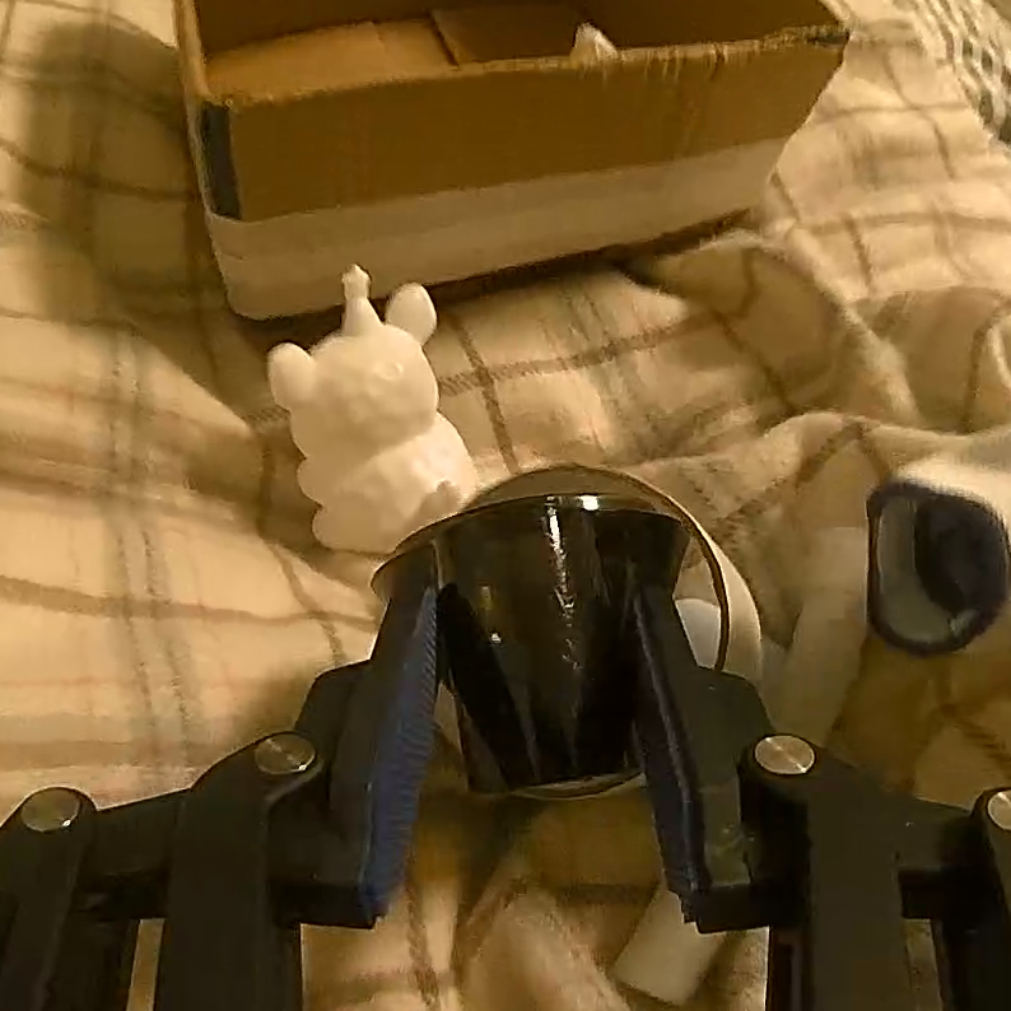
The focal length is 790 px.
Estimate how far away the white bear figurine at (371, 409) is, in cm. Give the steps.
Actual size ≈ 4.4 cm
Edge pixels: (290, 434), (439, 389)
Size in the image = √((439 - 290)² + (434 - 389)²) = 156 px
Distance = focal length · actual size / size in the image = 790 · 4.4 / 156 = 22.3 cm
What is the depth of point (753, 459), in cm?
21.5
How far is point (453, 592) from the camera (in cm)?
11.1
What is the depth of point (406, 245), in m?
0.237
